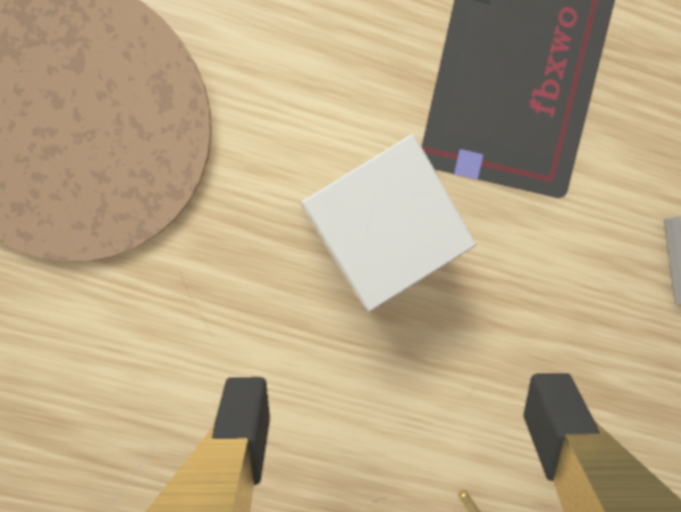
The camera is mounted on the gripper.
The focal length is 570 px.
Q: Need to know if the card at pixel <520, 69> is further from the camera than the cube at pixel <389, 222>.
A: yes
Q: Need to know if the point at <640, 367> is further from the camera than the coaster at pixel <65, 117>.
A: yes
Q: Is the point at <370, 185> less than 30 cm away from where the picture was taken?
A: yes
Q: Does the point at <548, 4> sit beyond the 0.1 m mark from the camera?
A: yes
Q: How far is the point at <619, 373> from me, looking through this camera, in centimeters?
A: 20.4 cm
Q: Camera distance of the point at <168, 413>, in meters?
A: 0.191 m
